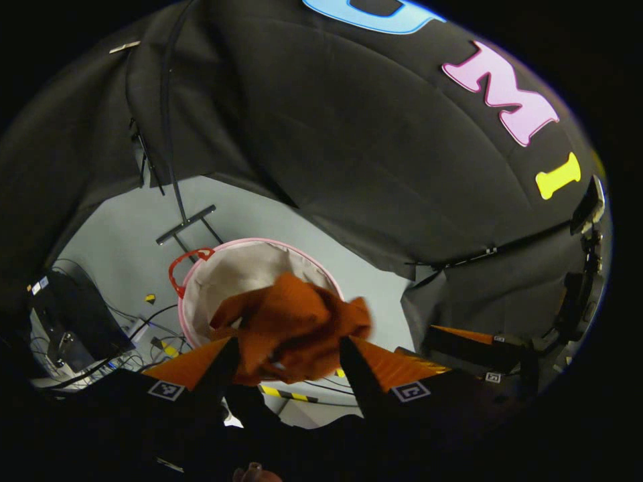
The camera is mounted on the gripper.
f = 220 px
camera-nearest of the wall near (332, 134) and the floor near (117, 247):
the wall
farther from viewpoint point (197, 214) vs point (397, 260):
point (397, 260)
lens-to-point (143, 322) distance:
55.6 cm
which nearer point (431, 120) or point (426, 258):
point (431, 120)
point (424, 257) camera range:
86.3 cm
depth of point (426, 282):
96.4 cm
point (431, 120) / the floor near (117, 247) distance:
126.7 cm
